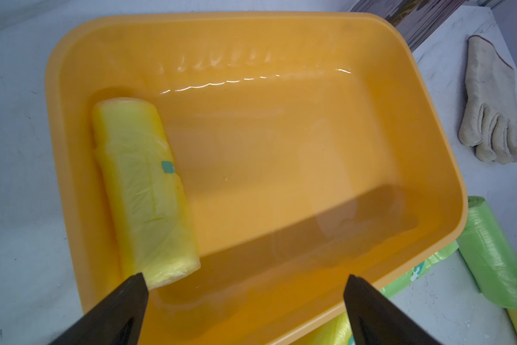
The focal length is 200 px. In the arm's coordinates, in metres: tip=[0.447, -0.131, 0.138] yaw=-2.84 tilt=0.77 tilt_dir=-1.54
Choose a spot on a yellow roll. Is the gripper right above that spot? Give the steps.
Yellow roll: at (142, 181)
Going straight down, the gripper lands at: (226, 260)
Gap right in the picture: about -0.070 m
Gap up in the picture: about 0.060 m
Picture right, in the arm's axes = (cos(yaw), sin(yaw)) = (cos(-2.84), sin(-2.84)) = (-0.955, -0.297)
Picture up, in the arm's axes = (-sin(yaw), cos(yaw)) = (0.297, -0.955)
Move = gap right * picture right + gap up * picture up = -0.070 * (-0.955, -0.297) + 0.060 * (0.297, -0.955) = (0.085, -0.037) m
New position = tip + move = (0.447, -0.131) + (0.085, -0.037) = (0.532, -0.168) m
Distance to move = sqrt(0.085^2 + (-0.037)^2) = 0.093 m
Lined up (within 0.02 m)? 0.093 >= 0.02, so no
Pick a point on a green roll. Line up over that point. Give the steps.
Green roll: at (486, 249)
Going straight down, the gripper lands at: (226, 260)
Gap right in the picture: about 0.336 m
Gap up in the picture: about 0.006 m
Picture right, in the arm's axes = (cos(yaw), sin(yaw)) = (cos(-2.84), sin(-2.84)) = (-0.955, -0.297)
Picture up, in the arm's axes = (-sin(yaw), cos(yaw)) = (0.297, -0.955)
Move = gap right * picture right + gap up * picture up = 0.336 * (-0.955, -0.297) + 0.006 * (0.297, -0.955) = (-0.319, -0.106) m
New position = tip + move = (0.447, -0.131) + (-0.319, -0.106) = (0.128, -0.237) m
Distance to move = sqrt((-0.319)^2 + (-0.106)^2) = 0.336 m
Lined up before moving (within 0.02 m)? 0.336 >= 0.02, so no
